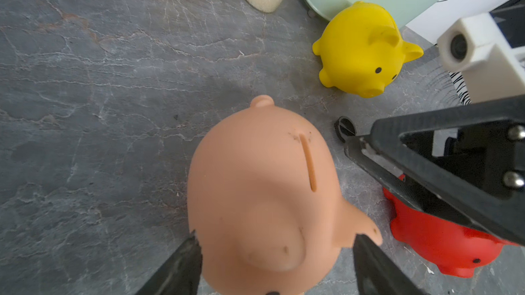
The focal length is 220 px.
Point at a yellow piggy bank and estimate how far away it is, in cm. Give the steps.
Pixel: (361, 48)
Edge pixels: (330, 21), (388, 84)
Size in pixels = √((388 - 330)² + (84 - 21)²) = 86 px
Physical size ≈ 10.9 cm
Depth = focal length × physical size / size in pixels = 220 × 10.9 / 86 = 27.9 cm
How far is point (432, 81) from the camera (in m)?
0.58
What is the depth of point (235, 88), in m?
0.24
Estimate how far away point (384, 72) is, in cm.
27.3
